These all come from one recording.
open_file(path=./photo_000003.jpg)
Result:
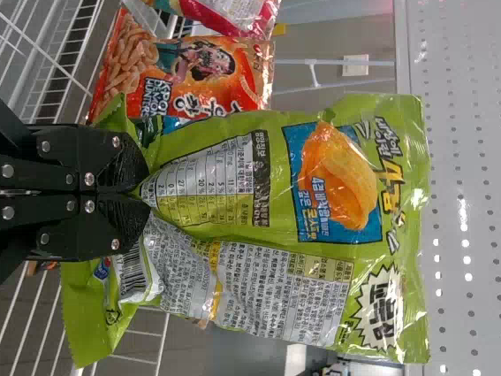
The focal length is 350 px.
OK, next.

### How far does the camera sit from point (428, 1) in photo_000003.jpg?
44.5 cm

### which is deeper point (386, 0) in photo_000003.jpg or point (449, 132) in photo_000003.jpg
point (386, 0) in photo_000003.jpg

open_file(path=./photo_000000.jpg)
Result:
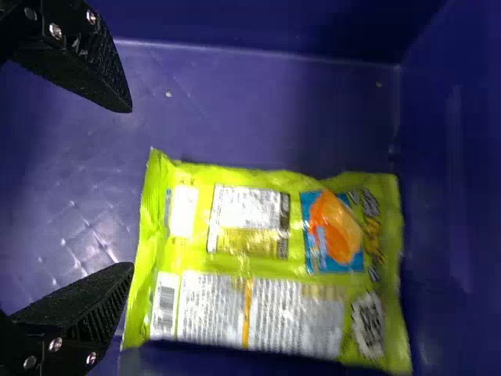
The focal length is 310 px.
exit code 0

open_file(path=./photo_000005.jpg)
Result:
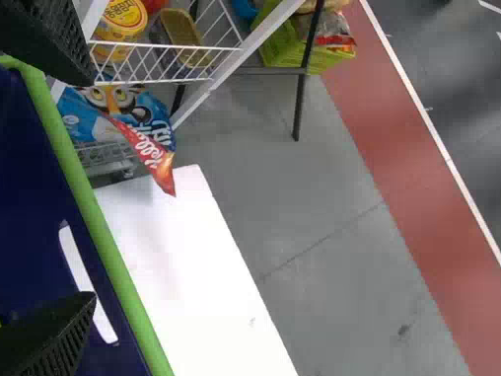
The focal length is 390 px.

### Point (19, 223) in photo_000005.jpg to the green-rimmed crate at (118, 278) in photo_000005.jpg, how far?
18.3 cm

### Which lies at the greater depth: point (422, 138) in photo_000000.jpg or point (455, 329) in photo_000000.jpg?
point (422, 138) in photo_000000.jpg

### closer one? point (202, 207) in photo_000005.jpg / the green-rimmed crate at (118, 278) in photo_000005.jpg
the green-rimmed crate at (118, 278) in photo_000005.jpg

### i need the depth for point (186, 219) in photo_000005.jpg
71.4 cm

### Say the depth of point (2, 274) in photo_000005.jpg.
45.6 cm

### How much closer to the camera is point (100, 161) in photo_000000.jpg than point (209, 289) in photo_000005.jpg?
37.7 cm

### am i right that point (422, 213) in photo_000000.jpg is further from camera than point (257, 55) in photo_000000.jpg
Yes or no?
no

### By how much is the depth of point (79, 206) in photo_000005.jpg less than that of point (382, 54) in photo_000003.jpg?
132.9 cm

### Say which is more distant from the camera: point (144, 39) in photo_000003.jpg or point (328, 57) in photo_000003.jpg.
point (328, 57) in photo_000003.jpg

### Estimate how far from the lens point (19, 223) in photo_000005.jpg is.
39.1 cm

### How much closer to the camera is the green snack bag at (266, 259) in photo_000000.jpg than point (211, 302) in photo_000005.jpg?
43.3 cm

